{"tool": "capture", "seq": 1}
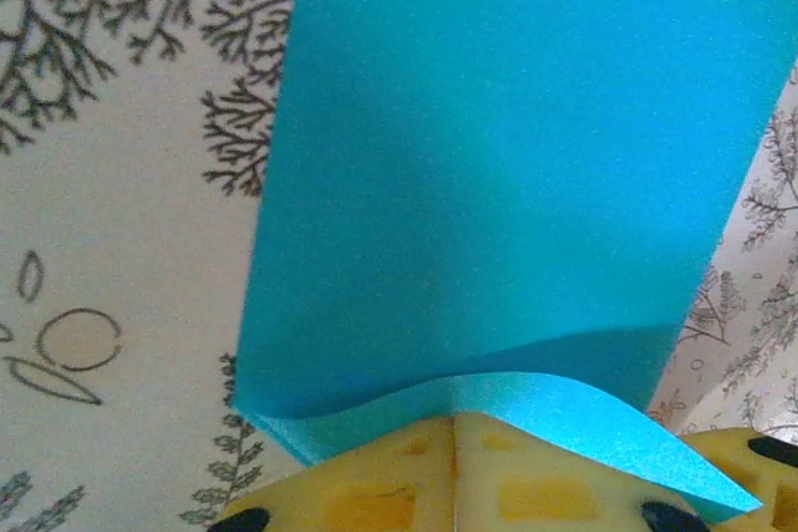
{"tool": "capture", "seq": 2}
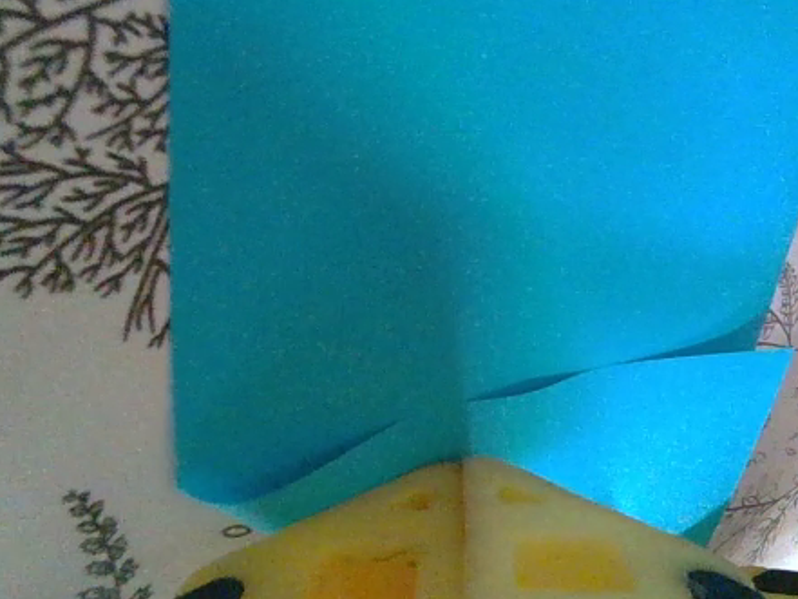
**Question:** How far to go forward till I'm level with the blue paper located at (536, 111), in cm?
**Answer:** 0.9 centimeters

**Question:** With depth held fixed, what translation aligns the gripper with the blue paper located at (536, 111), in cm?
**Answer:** 0.8 centimeters to the right; 5.0 centimeters up

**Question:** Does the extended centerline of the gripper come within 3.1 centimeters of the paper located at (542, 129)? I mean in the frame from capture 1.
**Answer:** no

